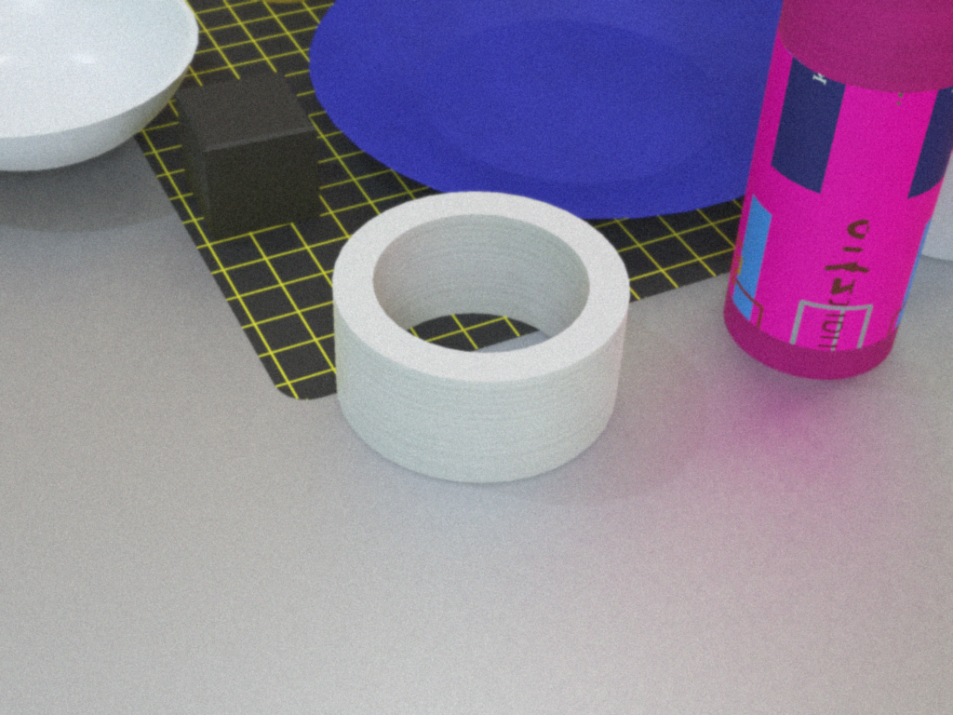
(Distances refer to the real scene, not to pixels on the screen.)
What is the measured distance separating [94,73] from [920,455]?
15.98 inches

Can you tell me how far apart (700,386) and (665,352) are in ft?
0.071

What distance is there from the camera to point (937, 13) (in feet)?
1.503

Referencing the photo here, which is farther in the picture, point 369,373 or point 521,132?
point 521,132

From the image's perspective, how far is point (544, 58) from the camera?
0.713 m

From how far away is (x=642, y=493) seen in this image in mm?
512

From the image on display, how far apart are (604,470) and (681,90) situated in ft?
0.808

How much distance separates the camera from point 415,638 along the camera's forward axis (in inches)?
18.26

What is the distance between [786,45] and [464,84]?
231mm

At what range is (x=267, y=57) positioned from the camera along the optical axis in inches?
28.03

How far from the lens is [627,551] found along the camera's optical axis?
1.617 feet

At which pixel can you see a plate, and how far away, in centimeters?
[554,96], 68.8 centimeters

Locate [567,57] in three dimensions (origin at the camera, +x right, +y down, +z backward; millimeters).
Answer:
(44, -144, -714)

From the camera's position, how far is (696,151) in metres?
0.659

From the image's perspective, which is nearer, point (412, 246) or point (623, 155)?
point (412, 246)

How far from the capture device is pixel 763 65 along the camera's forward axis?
0.698m

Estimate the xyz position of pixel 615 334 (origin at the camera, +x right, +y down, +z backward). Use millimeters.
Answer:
(47, -8, -503)

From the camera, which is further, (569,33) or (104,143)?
(569,33)
